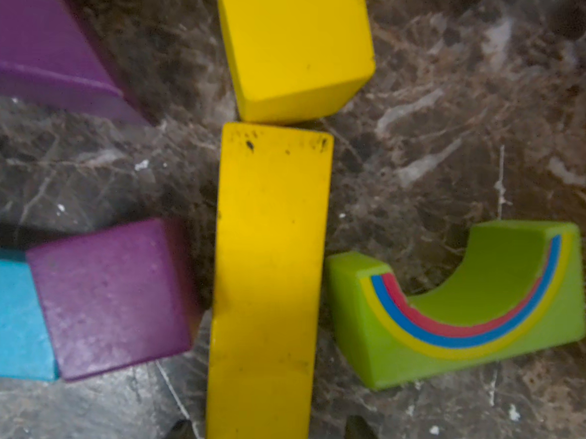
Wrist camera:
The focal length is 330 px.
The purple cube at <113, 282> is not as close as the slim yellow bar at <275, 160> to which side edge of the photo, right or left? Right.
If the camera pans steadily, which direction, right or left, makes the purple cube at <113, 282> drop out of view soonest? Right.
